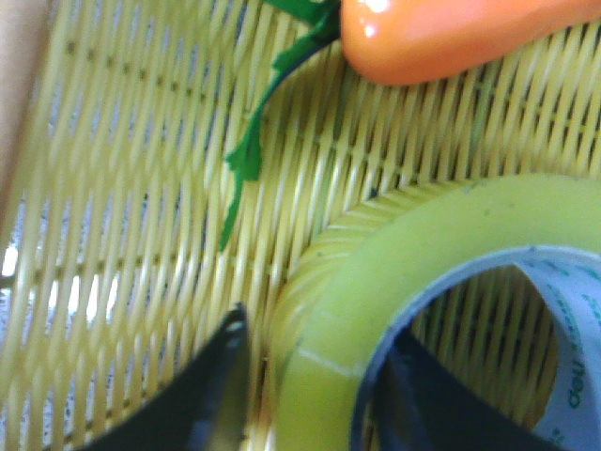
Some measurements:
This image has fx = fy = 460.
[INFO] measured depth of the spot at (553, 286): 14.1 centimeters
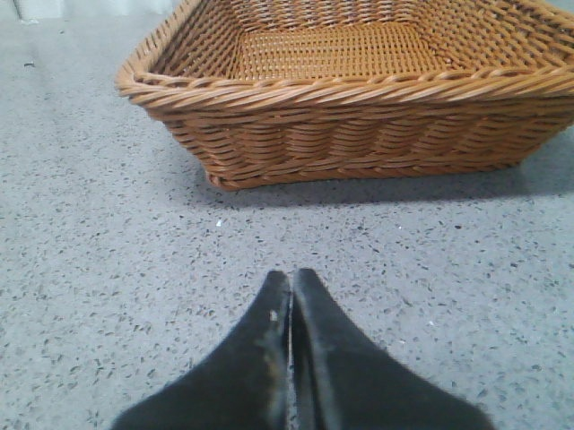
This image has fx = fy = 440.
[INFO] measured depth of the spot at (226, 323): 16.9 centimeters
